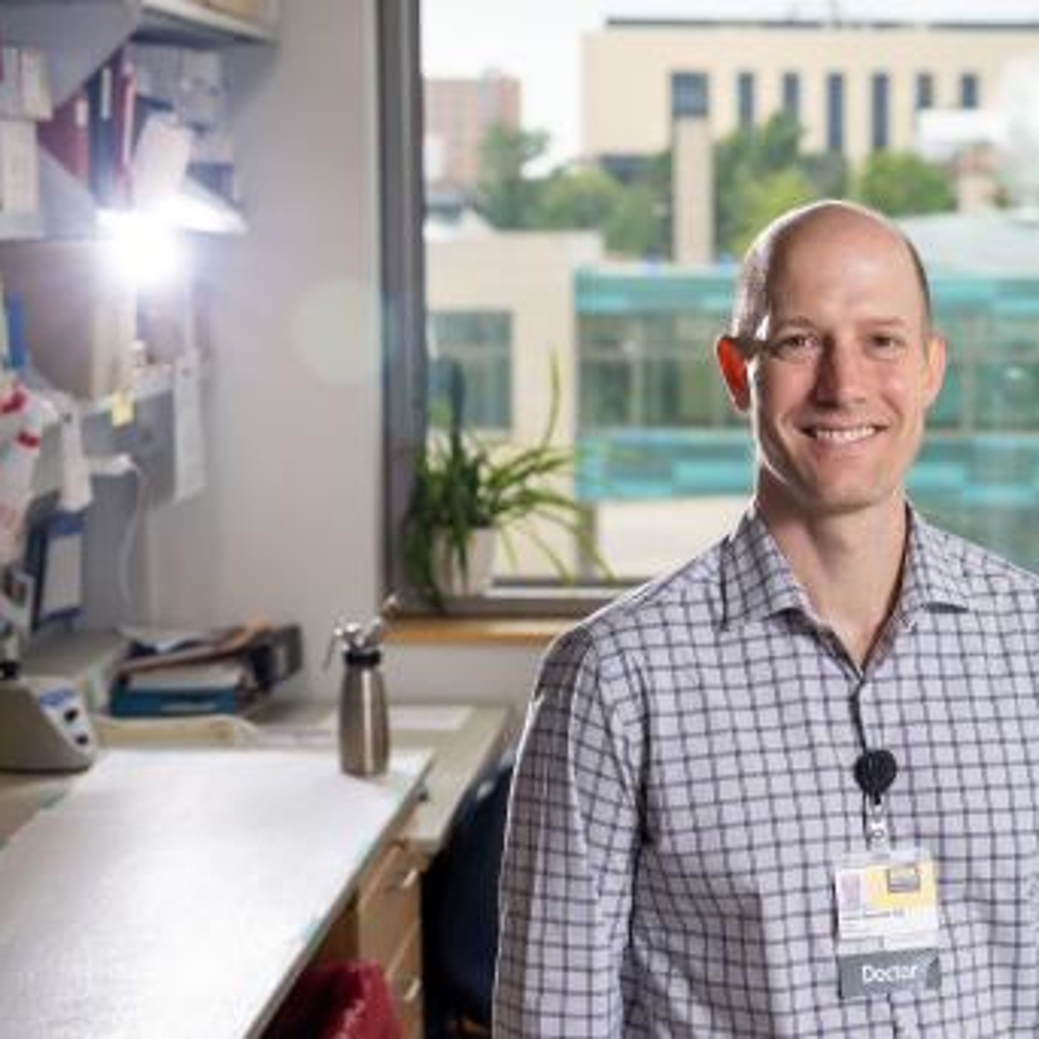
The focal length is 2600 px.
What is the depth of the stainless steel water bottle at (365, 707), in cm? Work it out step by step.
Opposite edges: (360, 620), (366, 778)
Physical size ≈ 23.7 cm
Size in the image = √((366 - 360)² + (778 - 620)²) = 158 px
Depth = focal length × physical size / size in the image = 2600 × 23.7 / 158 = 390.0 cm
